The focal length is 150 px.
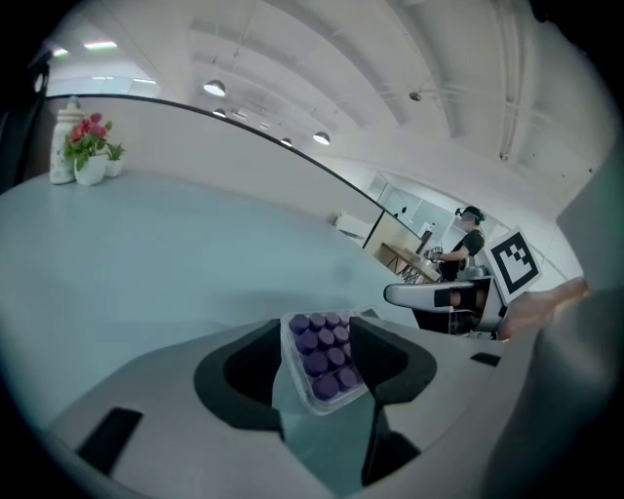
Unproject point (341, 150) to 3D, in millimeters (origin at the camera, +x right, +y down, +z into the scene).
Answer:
(1007, -3374, 4540)

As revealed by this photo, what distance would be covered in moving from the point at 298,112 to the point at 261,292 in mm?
6207

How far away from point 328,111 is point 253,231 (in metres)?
5.396

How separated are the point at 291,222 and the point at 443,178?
362.8cm

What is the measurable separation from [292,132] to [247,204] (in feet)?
22.685

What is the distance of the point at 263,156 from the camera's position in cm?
50.5

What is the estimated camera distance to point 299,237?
43.9 centimetres

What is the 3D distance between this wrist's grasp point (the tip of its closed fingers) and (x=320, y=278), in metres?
0.191

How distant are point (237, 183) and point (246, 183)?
34 millimetres

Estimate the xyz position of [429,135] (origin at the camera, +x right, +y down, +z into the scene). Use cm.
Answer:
(279.2, -267.2, 245.3)

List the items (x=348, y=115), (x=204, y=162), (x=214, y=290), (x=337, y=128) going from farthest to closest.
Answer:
(x=337, y=128)
(x=348, y=115)
(x=204, y=162)
(x=214, y=290)

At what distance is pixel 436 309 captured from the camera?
0.119 meters

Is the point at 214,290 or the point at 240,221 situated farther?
the point at 240,221

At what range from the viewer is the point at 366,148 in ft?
12.551

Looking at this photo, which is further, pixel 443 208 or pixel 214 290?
pixel 443 208

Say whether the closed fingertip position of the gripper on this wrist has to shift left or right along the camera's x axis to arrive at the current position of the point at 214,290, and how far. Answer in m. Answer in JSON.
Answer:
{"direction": "left", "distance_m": 0.130}

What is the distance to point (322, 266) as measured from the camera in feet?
1.140

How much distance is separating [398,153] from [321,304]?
4383mm

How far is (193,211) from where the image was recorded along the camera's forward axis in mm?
276

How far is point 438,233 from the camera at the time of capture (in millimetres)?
3682

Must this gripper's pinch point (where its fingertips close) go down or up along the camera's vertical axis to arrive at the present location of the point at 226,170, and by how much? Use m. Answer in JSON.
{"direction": "up", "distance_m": 0.339}

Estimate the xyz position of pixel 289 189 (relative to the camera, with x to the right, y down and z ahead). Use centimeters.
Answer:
(-10.7, -26.1, 63.4)

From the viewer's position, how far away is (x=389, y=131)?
3.232 meters

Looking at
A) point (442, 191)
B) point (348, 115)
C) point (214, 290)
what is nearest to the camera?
point (214, 290)

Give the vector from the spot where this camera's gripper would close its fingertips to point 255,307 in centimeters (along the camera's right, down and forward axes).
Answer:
(-8.0, 2.3, 6.1)

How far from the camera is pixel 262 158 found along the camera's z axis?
19.99 inches
